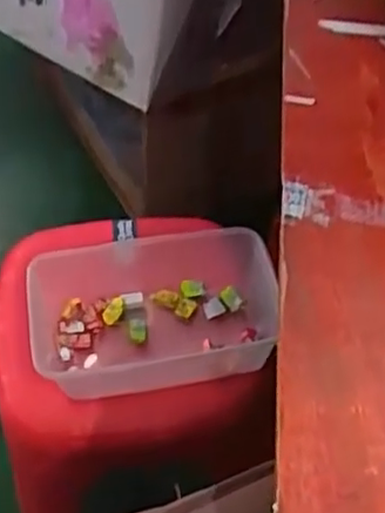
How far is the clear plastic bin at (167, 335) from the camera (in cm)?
71.2
